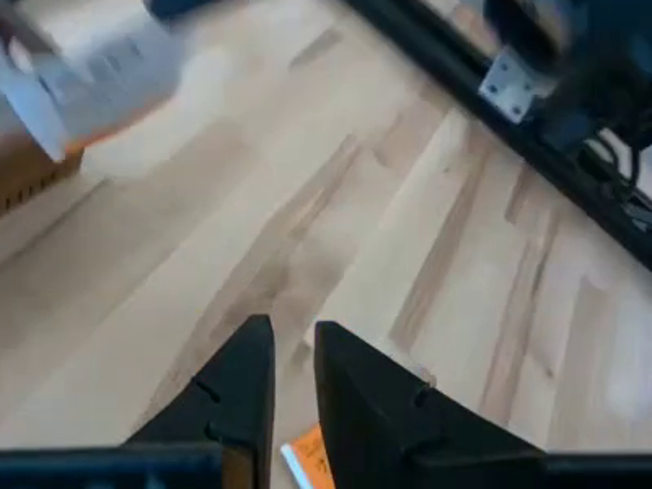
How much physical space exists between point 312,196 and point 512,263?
0.182m

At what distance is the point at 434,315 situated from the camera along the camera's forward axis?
0.371m

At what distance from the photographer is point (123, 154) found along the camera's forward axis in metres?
0.300

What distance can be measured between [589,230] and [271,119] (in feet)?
1.089

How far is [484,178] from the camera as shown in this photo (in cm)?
48.5

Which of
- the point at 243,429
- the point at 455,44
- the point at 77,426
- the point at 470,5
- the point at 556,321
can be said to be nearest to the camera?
the point at 243,429

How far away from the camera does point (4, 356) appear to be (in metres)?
0.217

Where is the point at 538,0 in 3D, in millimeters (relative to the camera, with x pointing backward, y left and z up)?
(-152, -57, 66)

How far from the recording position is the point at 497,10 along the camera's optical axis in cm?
17.7

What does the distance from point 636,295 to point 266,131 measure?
1.227ft

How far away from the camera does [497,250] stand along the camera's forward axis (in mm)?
444

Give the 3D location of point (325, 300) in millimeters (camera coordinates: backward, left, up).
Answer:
(-328, 2, -35)

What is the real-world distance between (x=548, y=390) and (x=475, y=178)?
7.16 inches

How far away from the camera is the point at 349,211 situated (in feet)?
1.238

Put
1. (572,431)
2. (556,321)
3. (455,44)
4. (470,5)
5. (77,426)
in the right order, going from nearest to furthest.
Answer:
(77,426)
(572,431)
(556,321)
(455,44)
(470,5)

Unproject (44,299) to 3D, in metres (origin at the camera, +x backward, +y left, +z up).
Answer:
(-0.238, 0.135, -0.026)

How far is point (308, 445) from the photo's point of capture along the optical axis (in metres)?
0.268

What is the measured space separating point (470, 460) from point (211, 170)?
29.9cm

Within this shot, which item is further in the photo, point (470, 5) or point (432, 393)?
point (470, 5)

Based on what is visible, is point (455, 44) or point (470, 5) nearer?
point (455, 44)

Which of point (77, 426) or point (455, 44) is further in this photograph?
point (455, 44)

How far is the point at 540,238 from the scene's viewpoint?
48.2 cm

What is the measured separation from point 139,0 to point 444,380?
33.7 centimetres
